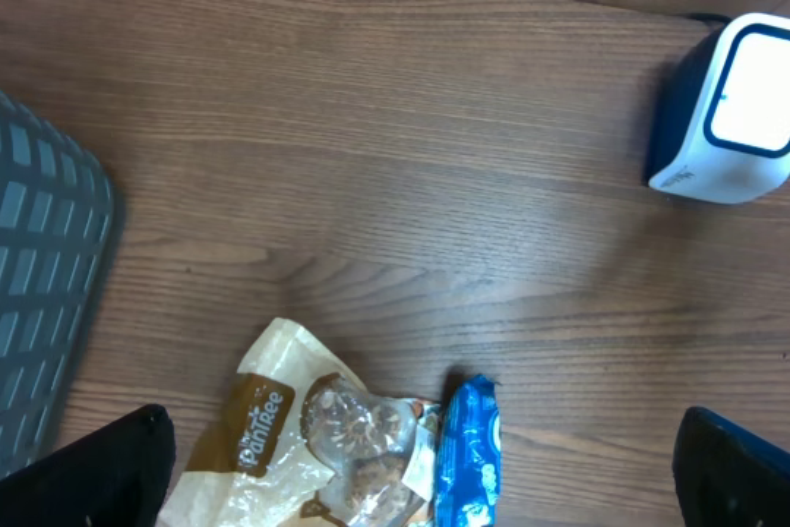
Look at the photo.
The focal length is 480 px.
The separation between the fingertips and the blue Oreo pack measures 28 centimetres.
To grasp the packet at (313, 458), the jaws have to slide left.
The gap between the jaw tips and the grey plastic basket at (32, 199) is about 29 centimetres.
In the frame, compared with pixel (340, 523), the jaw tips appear higher.
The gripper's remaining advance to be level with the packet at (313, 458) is 18 centimetres.
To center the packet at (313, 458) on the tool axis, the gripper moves 8 centimetres to the left and 21 centimetres down.
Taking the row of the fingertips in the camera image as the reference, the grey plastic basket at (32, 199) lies above it.
